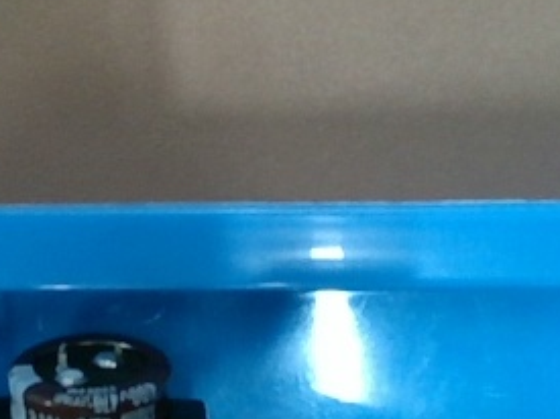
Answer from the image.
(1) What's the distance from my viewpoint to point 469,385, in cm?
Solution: Looks like 17.1 cm.
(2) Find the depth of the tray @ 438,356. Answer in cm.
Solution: 16.9 cm.
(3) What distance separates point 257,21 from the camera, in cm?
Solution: I'd estimate 15.0 cm.
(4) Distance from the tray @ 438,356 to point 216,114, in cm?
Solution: roughly 6.7 cm
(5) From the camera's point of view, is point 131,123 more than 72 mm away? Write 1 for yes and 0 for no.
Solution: 1
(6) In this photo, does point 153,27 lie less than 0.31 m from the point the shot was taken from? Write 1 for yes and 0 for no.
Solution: 1
